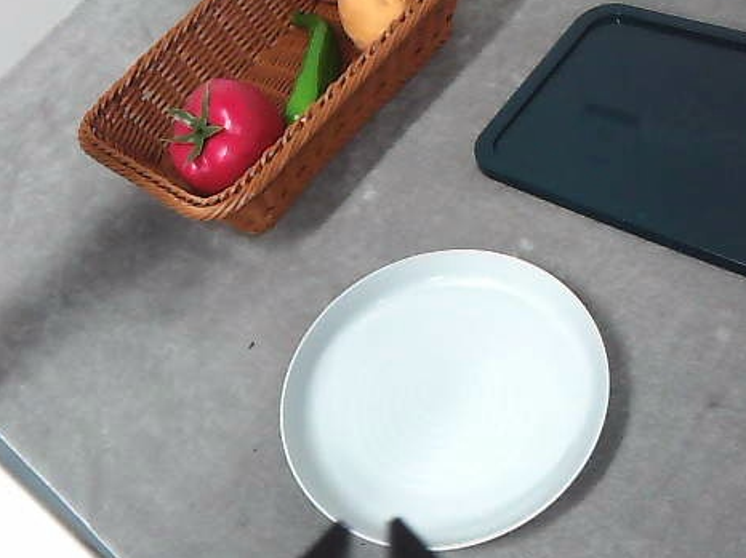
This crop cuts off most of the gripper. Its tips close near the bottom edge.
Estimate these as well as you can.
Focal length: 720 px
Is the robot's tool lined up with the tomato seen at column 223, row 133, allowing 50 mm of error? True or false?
false
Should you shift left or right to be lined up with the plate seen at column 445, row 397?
Hmm, right.
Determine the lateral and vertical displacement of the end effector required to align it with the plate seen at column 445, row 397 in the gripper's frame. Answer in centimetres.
The alignment correction needed for the plate seen at column 445, row 397 in the gripper frame is 4.5 cm right and 9.0 cm down.
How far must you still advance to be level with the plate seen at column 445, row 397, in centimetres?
About 27.1 cm along the axis.
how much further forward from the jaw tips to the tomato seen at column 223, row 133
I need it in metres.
Looks like 0.406 m.
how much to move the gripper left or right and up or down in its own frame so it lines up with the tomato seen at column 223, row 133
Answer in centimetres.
It's 9.6 cm left and 4.5 cm up in the gripper's frame.
